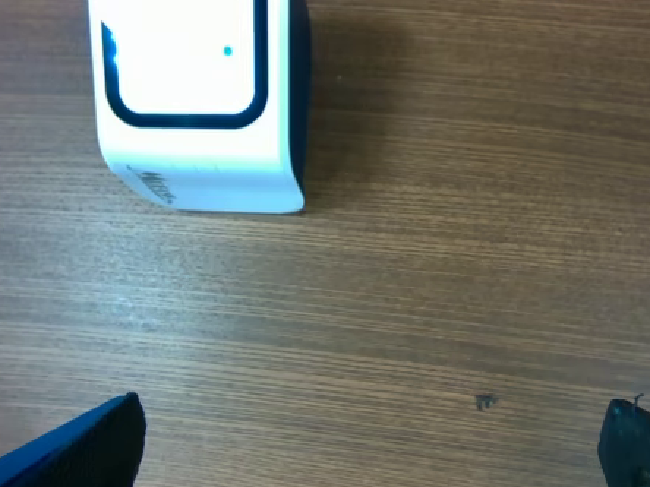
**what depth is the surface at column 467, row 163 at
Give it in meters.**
about 0.250 m

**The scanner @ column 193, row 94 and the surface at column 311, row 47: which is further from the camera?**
the surface at column 311, row 47

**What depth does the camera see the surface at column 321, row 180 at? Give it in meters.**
about 0.263 m

